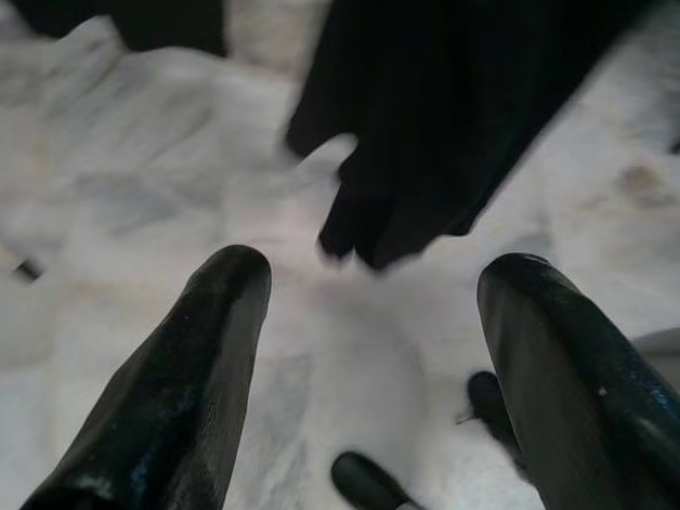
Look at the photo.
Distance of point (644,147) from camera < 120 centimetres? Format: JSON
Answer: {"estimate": true}
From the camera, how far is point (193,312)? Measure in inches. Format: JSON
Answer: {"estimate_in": 2.7}
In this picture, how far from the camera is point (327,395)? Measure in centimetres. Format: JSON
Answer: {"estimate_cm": 65.1}
